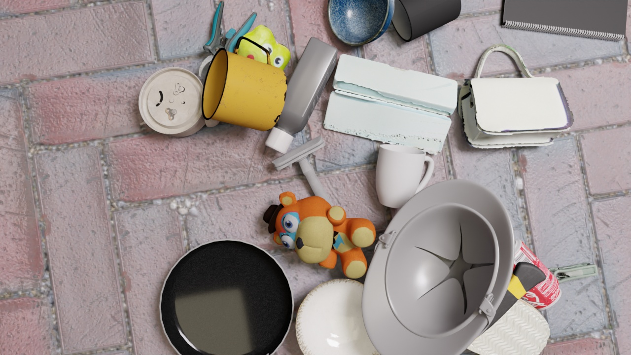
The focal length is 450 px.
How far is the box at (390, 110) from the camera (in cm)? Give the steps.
Edge pixels: (329, 94), (451, 123)
Real size ≈ 20.1 cm
Apparent size = sqrt((451 - 329)^2 + (123 - 94)^2) = 125 px
Depth = focal length * real size / apparent size = 450 * 20.1 / 125 = 72.4 cm
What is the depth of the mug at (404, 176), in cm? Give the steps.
Edge pixels: (398, 144), (398, 208)
Real size ≈ 10.2 cm
Apparent size = 208 - 144 = 64 px
Depth = focal length * real size / apparent size = 450 * 10.2 / 64 = 71.7 cm
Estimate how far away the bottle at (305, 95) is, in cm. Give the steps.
Edge pixels: (327, 43), (274, 150)
Real size ≈ 18.5 cm
Apparent size = sqrt((327 - 274)^2 + (150 - 43)^2) = 119 px
Depth = focal length * real size / apparent size = 450 * 18.5 / 119 = 70.0 cm
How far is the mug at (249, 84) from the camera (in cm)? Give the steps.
Edge pixels: (203, 80), (284, 106)
Real size ≈ 12.1 cm
Apparent size = sqrt((284 - 203)^2 + (106 - 80)^2) = 85 px
Depth = focal length * real size / apparent size = 450 * 12.1 / 85 = 64.1 cm
